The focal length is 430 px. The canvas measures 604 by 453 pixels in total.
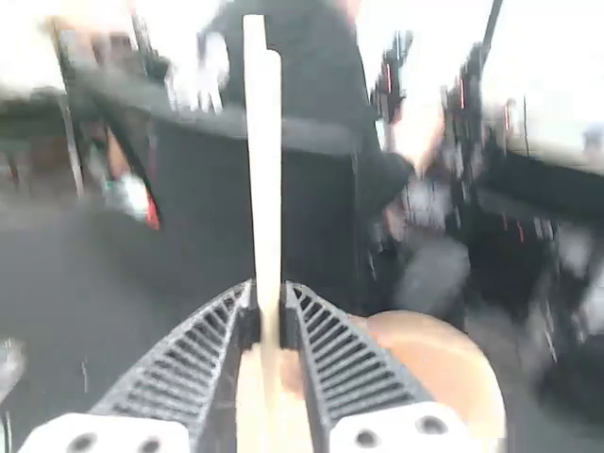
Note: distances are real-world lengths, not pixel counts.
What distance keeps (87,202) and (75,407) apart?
0.356 m

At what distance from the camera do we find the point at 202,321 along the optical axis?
0.103 metres

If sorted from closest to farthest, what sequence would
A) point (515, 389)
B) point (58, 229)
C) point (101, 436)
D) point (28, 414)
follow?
1. point (101, 436)
2. point (28, 414)
3. point (515, 389)
4. point (58, 229)

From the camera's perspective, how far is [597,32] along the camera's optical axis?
1366mm

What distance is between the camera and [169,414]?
7.9 cm

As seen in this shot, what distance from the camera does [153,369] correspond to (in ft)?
0.291

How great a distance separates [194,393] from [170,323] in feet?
1.282

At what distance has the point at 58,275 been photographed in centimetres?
50.6

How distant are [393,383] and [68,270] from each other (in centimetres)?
51.8

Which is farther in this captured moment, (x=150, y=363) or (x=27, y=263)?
(x=27, y=263)

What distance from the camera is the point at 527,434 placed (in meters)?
0.378

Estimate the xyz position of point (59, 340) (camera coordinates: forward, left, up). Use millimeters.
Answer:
(424, 233, -118)

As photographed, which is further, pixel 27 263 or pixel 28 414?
pixel 27 263

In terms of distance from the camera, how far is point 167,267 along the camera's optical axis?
1.729 feet

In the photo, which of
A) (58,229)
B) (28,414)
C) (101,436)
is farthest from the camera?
(58,229)

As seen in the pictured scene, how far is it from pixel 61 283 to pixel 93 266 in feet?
0.132

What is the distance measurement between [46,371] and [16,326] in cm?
7.7

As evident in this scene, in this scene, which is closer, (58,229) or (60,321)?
(60,321)

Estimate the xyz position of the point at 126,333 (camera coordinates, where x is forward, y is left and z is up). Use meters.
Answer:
(0.435, 0.171, -0.115)

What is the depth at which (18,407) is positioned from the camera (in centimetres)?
36.2

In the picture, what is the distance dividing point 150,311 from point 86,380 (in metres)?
0.094

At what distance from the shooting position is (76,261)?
0.529 m

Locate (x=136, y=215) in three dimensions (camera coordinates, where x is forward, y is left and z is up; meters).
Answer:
(0.618, 0.230, 0.006)
